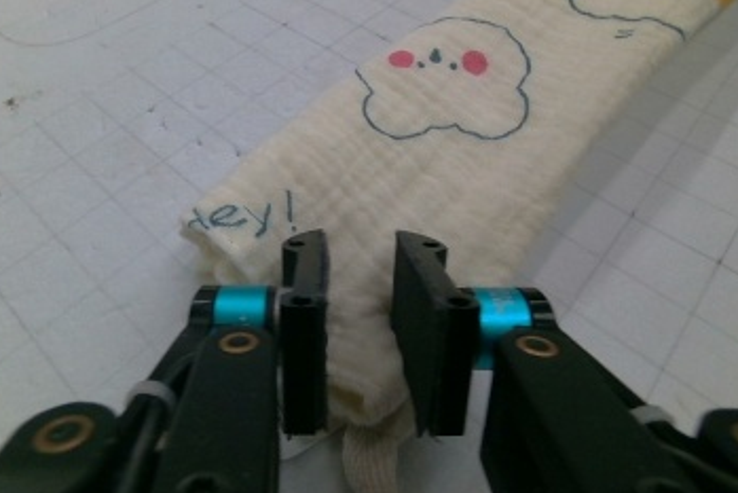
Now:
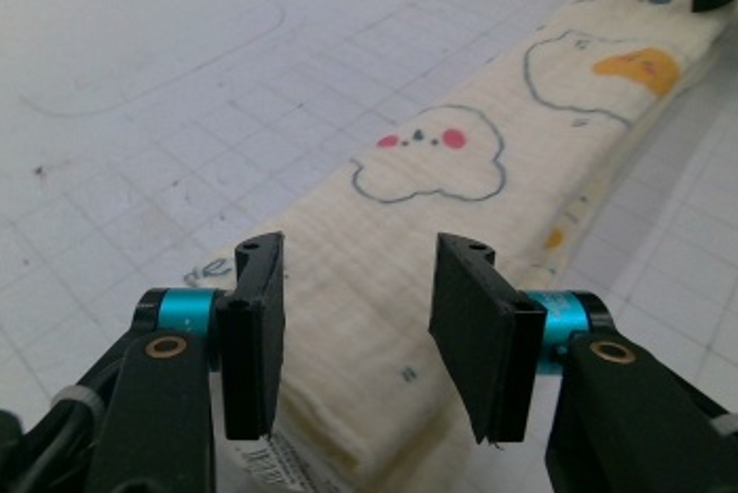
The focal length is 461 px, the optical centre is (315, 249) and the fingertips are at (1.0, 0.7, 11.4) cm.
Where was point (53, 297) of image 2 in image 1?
[26, 226]
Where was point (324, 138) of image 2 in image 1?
[309, 57]
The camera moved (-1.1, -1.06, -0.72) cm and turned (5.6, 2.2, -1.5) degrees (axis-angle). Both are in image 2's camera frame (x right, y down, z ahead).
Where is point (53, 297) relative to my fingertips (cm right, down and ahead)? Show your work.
Same point in image 1: (26, 226)
Lens distortion: small
Without the rotation = (26, 226) rotated by (-5.6, -2.2, 1.5) degrees = (1, 263)
Shift in x = 1 - 53 = -52 px
Pixels from centre = 1 - 315 = -314 px
Depth = (focal length * move right - pixels from centre * move ahead) / shift = (461 * (-1.1) - (-314) * (-0.72)) / (-52) = (-507.1 - 226.08) / (-52) = -733.18 / (-52) = 14.1 cm
Right of the camera = (x - centre x) * depth / focal length = (53 - 315) * 14.1 / 461 = -8.0 cm
Down from the camera = (y - centre y) * depth / focal length = (297 - 249) * 14.1 / 461 = 1.5 cm
From the fingertips = (right, down, depth) - fingertips = (-8.0, 1.5, 14.1) - (1.0, 0.7, 11.4) = (-9.0, 0.8, 2.7) cm
Between the fingers? no
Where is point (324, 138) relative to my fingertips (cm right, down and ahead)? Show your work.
Same point in image 1: (309, 57)
Lens distortion: small
Without the rotation = (309, 57) rotated by (-5.6, -2.2, 1.5) degrees = (296, 107)
Shift in y = 107 - 138 = -31 px
Pixels from centre = 107 - 249 = -142 px
Depth = (focal length * move down - pixels from centre * move ahead) / shift = (461 * (-1.06) - (-142) * (-0.72)) / (-31) = (-488.66 - 102.24) / (-31) = -590.9 / (-31) = 19.1 cm
Right of the camera = (x - centre x) * depth / focal length = (324 - 315) * 19.1 / 461 = 0.4 cm
Down from the camera = (y - centre y) * depth / focal length = (138 - 249) * 19.1 / 461 = -4.6 cm
From the fingertips = (right, down, depth) - fingertips = (0.4, -4.6, 19.1) - (1.0, 0.7, 11.4) = (-0.6, -5.3, 7.7) cm
Between the fingers? no
